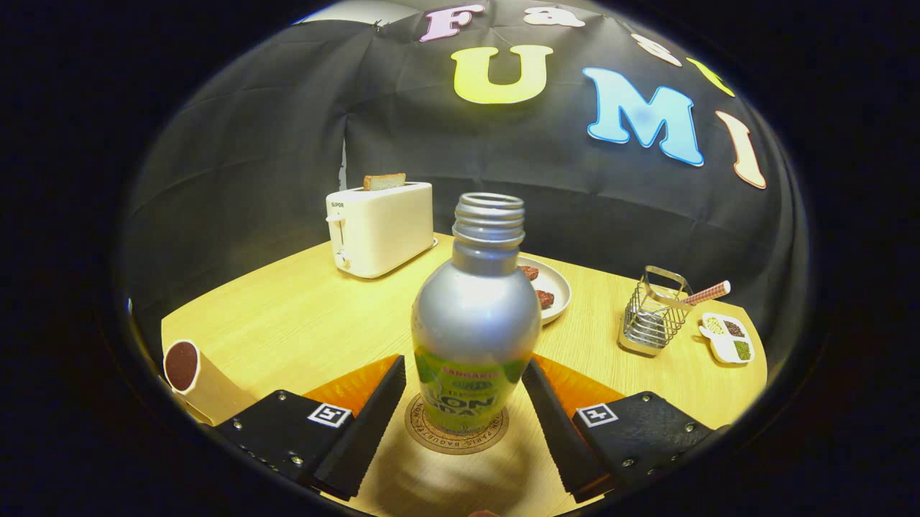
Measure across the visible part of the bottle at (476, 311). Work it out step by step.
Actual size ≈ 5.5 cm
Endpoints: (412, 318), (539, 306)
Size in pixels = sqrt((539 - 412)^2 + (318 - 306)^2) = 128 px
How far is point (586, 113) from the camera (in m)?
0.38
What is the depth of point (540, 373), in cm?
11.2
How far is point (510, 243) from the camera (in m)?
0.09
